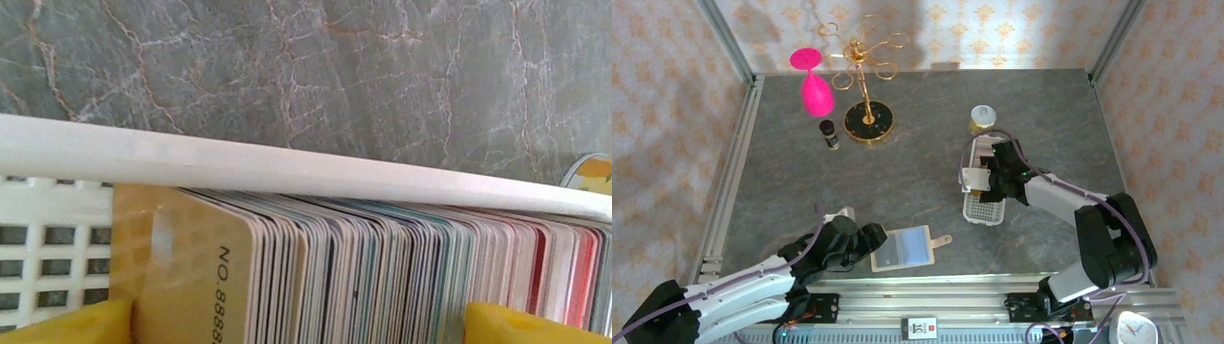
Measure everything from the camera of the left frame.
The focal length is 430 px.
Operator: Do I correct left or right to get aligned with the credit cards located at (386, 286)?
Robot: Right
